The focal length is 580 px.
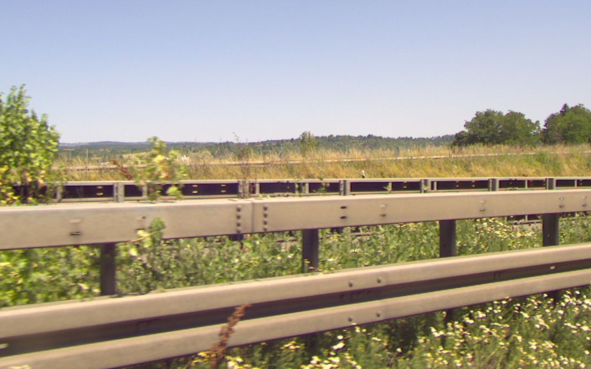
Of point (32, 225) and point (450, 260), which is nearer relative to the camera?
point (32, 225)

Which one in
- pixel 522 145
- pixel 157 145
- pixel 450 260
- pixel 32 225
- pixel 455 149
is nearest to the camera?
pixel 32 225

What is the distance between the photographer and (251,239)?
15.3ft

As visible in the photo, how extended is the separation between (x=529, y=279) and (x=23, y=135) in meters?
4.08

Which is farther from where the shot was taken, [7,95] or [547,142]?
[547,142]

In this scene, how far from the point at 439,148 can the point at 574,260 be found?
38249mm

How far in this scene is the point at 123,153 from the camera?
2868mm

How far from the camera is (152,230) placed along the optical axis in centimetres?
293

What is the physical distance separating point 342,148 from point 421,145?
7132mm

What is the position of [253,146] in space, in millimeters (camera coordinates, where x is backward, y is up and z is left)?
(-32189, 2042, 2413)

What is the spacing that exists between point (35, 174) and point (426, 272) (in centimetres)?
303

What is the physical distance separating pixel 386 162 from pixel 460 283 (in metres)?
32.7

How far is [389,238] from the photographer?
5.11m

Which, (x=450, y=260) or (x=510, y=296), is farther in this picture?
(x=510, y=296)

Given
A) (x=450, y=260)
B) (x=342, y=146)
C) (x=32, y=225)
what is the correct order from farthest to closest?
(x=342, y=146) → (x=450, y=260) → (x=32, y=225)

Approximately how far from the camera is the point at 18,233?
256 centimetres

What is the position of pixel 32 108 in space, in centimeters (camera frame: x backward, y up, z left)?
(-457, 60, 219)

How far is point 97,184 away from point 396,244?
2796 millimetres

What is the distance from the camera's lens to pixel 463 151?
41600mm

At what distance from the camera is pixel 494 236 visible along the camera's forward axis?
6766mm

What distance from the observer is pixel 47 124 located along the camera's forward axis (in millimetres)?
4529

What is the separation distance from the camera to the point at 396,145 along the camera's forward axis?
3973 centimetres

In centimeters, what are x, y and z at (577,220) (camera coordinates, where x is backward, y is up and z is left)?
(-733, -40, -336)
